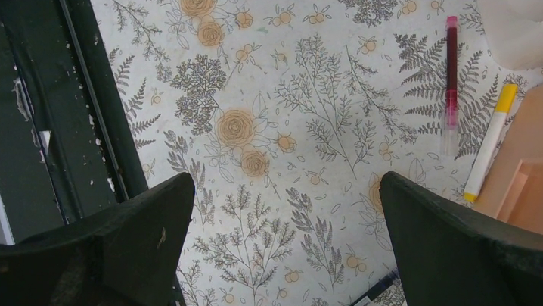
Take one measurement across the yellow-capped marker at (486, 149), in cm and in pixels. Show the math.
Real size ≈ 12.2 cm
Edge pixels: (468, 200), (511, 84)
Size in the image = √((511 - 468)² + (200 - 84)²) = 124 px
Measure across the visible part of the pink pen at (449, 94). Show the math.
Real size ≈ 14.0 cm
Edge pixels: (449, 17), (449, 154)
Size in the image = 154 - 17 = 137 px
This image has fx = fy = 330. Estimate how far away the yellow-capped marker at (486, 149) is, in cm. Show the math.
Depth = focal length × real size / size in the image = 330 × 12.2 / 124 = 32.5 cm
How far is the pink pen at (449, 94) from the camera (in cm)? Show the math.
Depth = focal length × real size / size in the image = 330 × 14.0 / 137 = 33.7 cm
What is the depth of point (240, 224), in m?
0.34
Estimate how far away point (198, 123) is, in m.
0.34
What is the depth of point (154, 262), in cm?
10.6
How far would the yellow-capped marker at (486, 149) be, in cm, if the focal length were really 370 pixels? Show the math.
Depth = focal length × real size / size in the image = 370 × 12.2 / 124 = 36.4 cm
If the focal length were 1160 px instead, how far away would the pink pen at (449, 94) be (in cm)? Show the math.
Depth = focal length × real size / size in the image = 1160 × 14.0 / 137 = 118.5 cm
